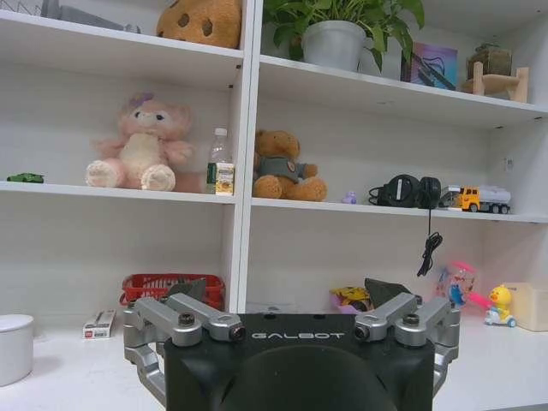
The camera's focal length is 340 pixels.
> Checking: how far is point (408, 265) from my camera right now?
46.7in
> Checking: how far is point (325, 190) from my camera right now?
35.0in
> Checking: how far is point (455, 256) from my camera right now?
48.5in
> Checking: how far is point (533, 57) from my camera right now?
43.1in
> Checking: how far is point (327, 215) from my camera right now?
43.2in
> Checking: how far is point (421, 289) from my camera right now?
47.0in
